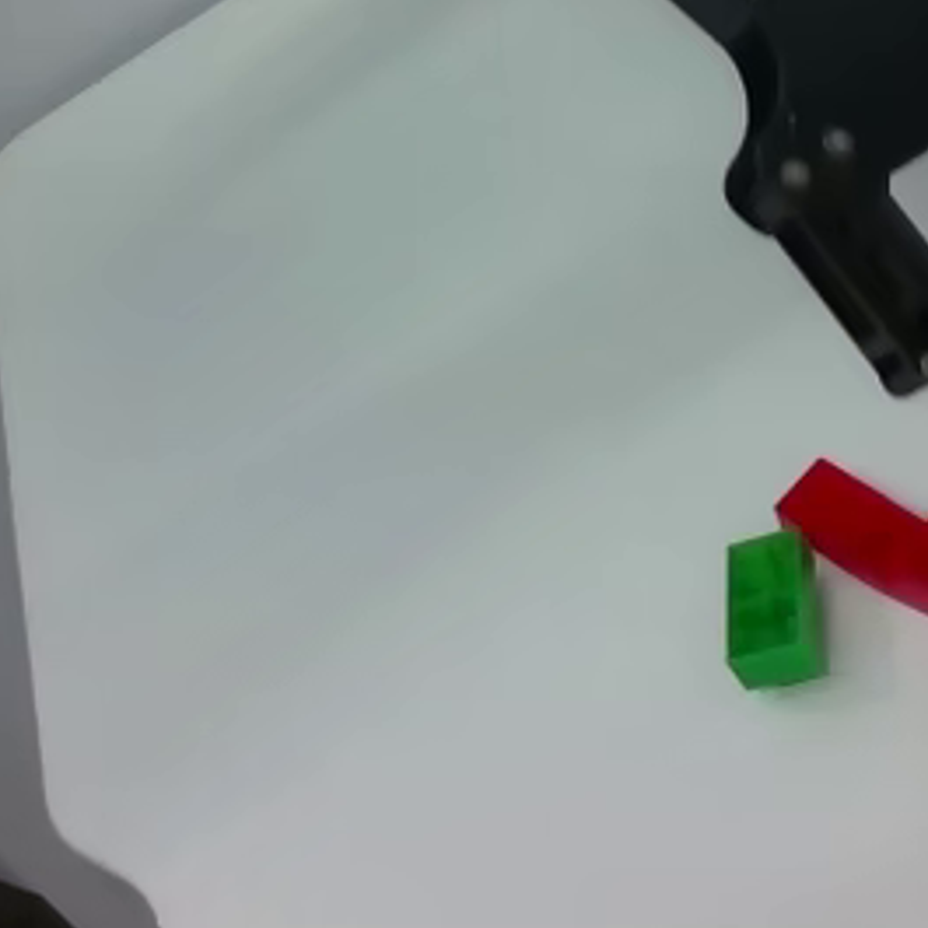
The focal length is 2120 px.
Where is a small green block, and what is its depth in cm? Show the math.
Position in the image: (775, 625)
Edges: (730, 614), (817, 603)
Size in pixels = √((817 - 730)² + (614 - 603)²) = 88 px
True size ≈ 1.8 cm
Depth = focal length · true size / size in pixels = 2120 · 1.8 / 88 = 43.4 cm
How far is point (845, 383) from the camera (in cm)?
47.7
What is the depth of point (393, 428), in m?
0.557
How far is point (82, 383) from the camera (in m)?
0.664
